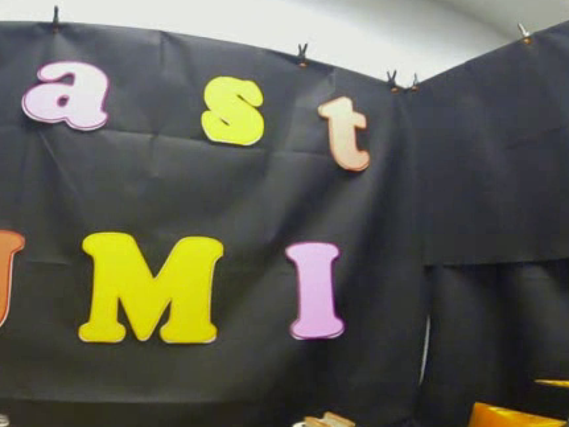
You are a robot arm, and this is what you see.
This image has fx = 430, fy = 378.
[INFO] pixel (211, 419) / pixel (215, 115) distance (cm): 85.6
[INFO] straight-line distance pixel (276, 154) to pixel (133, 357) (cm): 67.9
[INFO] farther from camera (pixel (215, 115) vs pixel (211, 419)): pixel (215, 115)
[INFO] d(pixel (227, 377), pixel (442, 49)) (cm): 179.4
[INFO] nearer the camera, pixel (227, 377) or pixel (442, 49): pixel (227, 377)
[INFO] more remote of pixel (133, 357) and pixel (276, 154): pixel (276, 154)
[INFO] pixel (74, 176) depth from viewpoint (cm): 87.2
